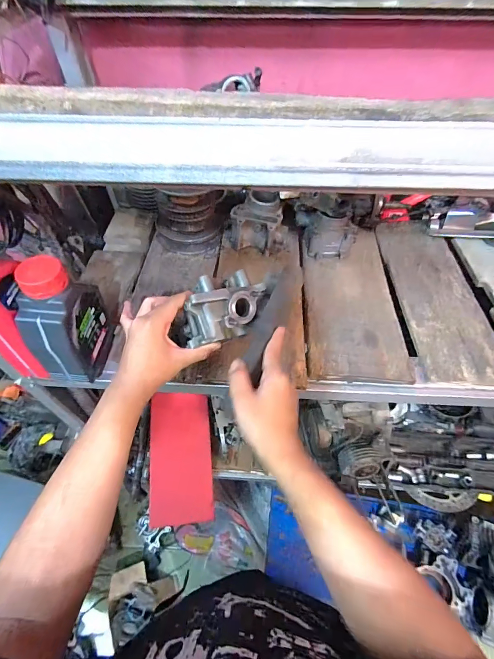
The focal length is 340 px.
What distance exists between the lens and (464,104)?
24.1 cm

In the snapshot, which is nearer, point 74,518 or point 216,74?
point 74,518

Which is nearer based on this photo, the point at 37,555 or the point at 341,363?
the point at 37,555

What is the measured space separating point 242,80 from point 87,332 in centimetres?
55.2

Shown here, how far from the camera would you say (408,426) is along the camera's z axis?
1096 millimetres

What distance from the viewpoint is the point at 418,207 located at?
79.2 cm

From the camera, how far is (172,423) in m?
0.995

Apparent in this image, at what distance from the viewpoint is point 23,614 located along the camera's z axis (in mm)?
299

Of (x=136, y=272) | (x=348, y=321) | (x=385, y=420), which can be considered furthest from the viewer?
(x=385, y=420)

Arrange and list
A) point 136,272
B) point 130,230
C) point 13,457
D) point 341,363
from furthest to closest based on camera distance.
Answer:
1. point 13,457
2. point 130,230
3. point 136,272
4. point 341,363

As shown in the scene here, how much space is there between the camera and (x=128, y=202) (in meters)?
0.770

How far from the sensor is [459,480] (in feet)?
3.117

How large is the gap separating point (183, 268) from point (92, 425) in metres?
0.389

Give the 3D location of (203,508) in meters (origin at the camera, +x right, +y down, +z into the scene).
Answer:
(-0.120, 0.495, 0.937)

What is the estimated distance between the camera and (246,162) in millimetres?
236

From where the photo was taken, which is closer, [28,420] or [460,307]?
[460,307]

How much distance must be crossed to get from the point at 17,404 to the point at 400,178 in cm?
167.9

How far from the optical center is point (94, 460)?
37.0cm

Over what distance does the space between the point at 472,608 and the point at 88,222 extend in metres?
1.323

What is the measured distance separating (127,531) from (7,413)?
2.327ft

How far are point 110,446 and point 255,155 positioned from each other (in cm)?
33.2

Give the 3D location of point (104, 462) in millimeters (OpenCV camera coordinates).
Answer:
(-157, 146, 372)

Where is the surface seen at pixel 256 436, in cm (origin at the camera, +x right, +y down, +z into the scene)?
(1.0, 11.7, 37.0)
